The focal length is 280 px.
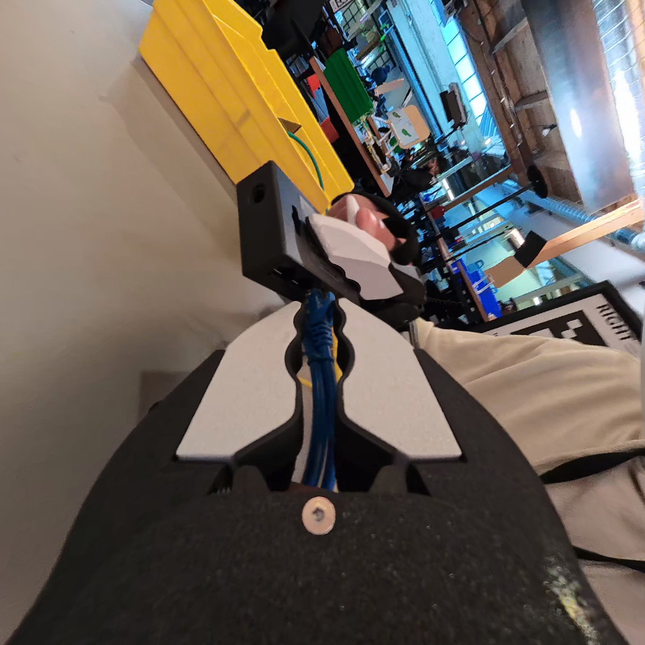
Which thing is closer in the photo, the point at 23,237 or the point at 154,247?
the point at 23,237

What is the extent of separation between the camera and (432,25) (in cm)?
486.7

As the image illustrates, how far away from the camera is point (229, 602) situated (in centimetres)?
3.9

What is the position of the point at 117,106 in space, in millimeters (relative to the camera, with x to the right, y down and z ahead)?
(-200, -211, 272)

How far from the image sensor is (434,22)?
4.839m

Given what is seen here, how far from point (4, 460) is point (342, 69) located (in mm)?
1799

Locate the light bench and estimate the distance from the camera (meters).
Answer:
(83, 245), 0.194 meters

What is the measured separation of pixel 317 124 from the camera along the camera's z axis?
48.7 centimetres

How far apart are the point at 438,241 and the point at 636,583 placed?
367.8cm

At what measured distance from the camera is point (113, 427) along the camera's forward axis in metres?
0.165

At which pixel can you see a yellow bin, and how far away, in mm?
(225, 88), 319 mm

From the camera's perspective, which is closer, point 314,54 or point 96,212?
point 96,212

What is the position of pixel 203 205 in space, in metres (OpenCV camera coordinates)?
(-0.135, -0.133, 0.315)

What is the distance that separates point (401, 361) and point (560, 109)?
16.011 ft

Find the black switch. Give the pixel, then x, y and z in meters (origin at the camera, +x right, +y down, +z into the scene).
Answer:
(270, 230), at (-0.022, -0.039, 0.119)

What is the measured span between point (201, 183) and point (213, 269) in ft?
0.401

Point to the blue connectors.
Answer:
(319, 301)

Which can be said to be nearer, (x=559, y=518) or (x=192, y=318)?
(x=559, y=518)

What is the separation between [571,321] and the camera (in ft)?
2.106

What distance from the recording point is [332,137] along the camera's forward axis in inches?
125.99

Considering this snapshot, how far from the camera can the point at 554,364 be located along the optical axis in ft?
1.119

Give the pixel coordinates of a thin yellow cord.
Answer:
[334,351]
